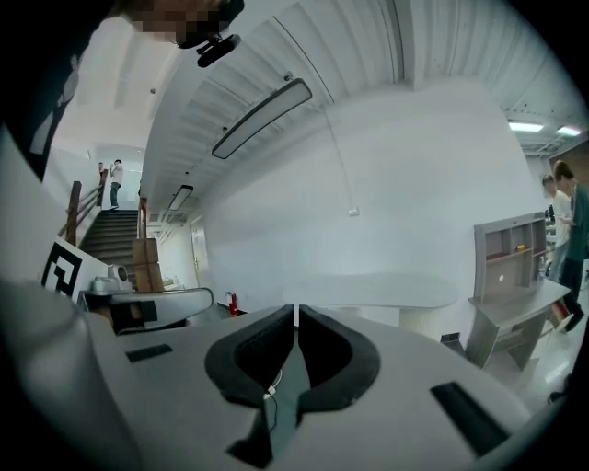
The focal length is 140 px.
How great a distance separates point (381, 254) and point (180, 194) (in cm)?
311.8

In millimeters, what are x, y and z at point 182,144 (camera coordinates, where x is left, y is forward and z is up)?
(1505, 1360, 1195)

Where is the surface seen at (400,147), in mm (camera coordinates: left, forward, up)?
(-914, 916, 750)

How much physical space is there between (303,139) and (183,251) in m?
4.724

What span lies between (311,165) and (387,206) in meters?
0.870

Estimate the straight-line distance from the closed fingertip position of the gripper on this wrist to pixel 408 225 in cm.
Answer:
125.2

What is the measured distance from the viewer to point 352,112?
110.6 cm

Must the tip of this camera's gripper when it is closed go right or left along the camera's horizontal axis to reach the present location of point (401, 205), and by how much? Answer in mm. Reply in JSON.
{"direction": "right", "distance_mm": 879}

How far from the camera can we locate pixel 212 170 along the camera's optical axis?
7.147ft

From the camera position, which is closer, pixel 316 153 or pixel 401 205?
pixel 401 205

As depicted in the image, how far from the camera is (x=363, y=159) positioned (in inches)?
43.51

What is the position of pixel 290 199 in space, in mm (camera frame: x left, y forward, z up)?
(57, 1560, 401)

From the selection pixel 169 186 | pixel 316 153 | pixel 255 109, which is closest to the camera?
pixel 255 109

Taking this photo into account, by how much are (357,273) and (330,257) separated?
297 mm

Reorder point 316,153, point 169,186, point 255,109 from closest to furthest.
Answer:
1. point 255,109
2. point 316,153
3. point 169,186

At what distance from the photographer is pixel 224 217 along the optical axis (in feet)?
7.738

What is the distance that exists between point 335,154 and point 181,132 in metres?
1.815

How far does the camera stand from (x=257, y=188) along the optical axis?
1856 millimetres

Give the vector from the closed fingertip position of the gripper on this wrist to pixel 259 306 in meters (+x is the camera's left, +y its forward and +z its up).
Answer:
(0.533, 1.842, -1.060)

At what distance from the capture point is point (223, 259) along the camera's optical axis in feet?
7.993

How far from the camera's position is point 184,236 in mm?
3705

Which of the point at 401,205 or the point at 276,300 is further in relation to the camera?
the point at 276,300

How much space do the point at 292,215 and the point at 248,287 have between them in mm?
1355

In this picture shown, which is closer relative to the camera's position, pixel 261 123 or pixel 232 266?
pixel 261 123

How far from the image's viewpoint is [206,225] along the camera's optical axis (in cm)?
279.5

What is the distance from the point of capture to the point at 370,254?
1123 mm

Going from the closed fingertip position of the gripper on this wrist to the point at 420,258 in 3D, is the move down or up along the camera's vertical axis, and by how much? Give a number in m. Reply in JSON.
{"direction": "down", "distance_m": 0.149}
